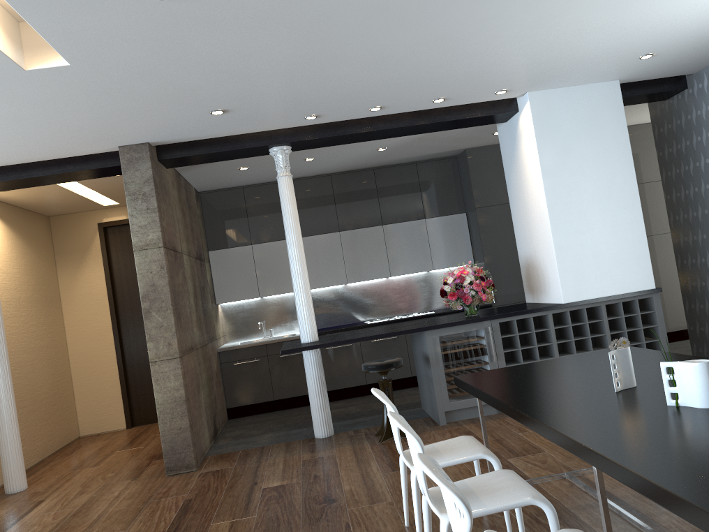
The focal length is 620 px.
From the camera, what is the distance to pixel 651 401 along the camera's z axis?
2594mm

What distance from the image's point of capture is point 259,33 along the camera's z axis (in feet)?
12.2

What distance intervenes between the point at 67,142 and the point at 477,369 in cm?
418

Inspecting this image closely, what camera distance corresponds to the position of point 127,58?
12.4 ft

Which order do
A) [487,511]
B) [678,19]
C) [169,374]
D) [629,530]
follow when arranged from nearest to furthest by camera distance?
[487,511]
[629,530]
[678,19]
[169,374]

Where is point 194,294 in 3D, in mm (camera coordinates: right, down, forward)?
(-1757, 310, 6790)

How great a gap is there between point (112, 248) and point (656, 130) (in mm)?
7036

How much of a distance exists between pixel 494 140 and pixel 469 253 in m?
1.56

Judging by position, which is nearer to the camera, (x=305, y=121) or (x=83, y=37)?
(x=83, y=37)

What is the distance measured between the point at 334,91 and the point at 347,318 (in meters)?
4.30

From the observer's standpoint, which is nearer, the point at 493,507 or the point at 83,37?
the point at 493,507

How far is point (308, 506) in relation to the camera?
13.6ft

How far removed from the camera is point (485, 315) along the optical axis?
6001 mm

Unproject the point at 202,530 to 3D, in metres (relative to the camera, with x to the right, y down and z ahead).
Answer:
(-0.99, 1.71, 4.01)

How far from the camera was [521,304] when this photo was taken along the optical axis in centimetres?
666

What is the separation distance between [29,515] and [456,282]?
4.24 m

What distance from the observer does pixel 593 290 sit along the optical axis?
592 cm

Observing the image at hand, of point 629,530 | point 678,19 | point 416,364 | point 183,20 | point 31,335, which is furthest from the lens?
point 31,335

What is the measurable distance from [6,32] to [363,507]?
11.7ft

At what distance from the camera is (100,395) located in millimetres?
8310

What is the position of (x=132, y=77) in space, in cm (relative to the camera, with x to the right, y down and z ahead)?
(-147, -124, 410)

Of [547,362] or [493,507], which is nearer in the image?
[493,507]

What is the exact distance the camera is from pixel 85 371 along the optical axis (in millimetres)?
8310
